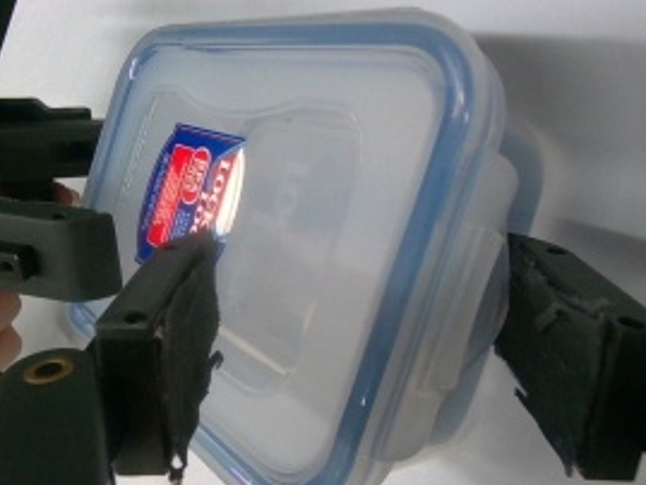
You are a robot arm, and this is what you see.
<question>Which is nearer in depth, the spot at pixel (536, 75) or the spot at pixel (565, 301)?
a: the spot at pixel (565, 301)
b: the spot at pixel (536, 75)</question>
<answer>a</answer>
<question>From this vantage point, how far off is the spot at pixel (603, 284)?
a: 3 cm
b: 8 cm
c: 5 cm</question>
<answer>b</answer>
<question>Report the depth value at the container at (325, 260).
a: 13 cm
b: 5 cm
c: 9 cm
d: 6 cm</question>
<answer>c</answer>
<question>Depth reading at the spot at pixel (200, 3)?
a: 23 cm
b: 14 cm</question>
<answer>a</answer>
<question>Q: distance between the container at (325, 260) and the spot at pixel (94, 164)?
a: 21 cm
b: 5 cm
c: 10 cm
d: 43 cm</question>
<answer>c</answer>
